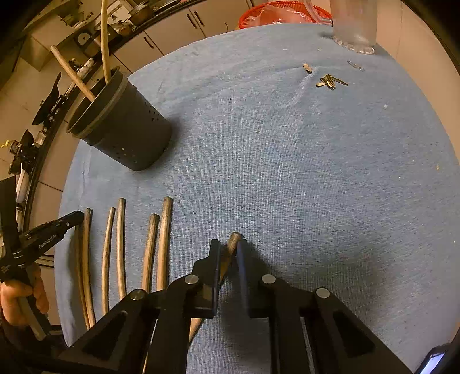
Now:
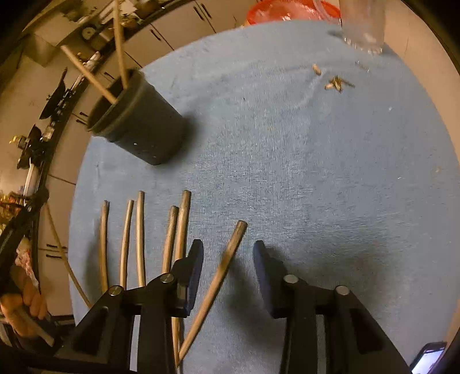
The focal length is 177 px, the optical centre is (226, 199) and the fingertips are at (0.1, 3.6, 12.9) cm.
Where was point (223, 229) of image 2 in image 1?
[206, 240]
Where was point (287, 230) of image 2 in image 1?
[277, 240]
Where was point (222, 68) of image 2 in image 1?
[210, 70]
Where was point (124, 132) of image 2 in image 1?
[103, 134]
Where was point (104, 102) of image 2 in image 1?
[86, 104]
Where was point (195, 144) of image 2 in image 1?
[178, 148]
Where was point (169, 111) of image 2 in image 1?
[151, 113]
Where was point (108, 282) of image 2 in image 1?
[91, 294]
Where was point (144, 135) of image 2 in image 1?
[125, 138]
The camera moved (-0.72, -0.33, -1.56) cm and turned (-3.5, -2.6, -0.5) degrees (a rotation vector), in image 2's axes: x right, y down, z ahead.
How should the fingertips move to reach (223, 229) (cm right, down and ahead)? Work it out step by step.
Match in image 1: (206, 240)
Lens distortion: small
With the camera's turn undone = (206, 240) rotated by (3.5, 2.6, 0.5) degrees = (214, 228)
Shift in x = 214 - 223 = -9 px, too small to triangulate
Depth by eye ~ 15.5 cm
Right of the camera = (x - centre x) * depth / focal length = (223 - 226) * 15.5 / 177 = -0.3 cm
Down from the camera = (y - centre y) * depth / focal length = (229 - 199) * 15.5 / 177 = 2.6 cm
From the fingertips = (right, down, depth) - fingertips = (-0.3, 2.6, 15.5) - (0.1, 3.6, 12.9) = (-0.4, -1.0, 2.6) cm
Would the fingertips close on that exact spot? no
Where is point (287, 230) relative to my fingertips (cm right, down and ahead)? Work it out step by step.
Match in image 1: (277, 240)
Lens distortion: small
With the camera's turn undone = (277, 240) rotated by (3.5, 2.6, 0.5) degrees = (285, 230)
Shift in x = 285 - 287 = -2 px, too small to triangulate
Depth by eye ~ 13.5 cm
Right of the camera ~ 4.8 cm
Down from the camera ~ 2.5 cm
From the fingertips = (right, down, depth) - fingertips = (4.8, 2.5, 13.5) - (0.1, 3.6, 12.9) = (4.7, -1.1, 0.6) cm
Would the fingertips close on that exact spot? maybe
